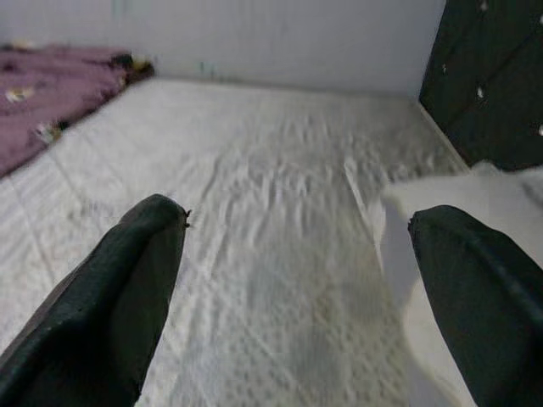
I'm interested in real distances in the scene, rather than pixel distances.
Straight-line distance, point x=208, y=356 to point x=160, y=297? 0.423m.
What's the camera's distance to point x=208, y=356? 0.460m.
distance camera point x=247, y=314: 0.517m.
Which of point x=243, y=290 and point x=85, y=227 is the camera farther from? Point x=85, y=227.
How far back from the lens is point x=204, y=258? 0.605m.
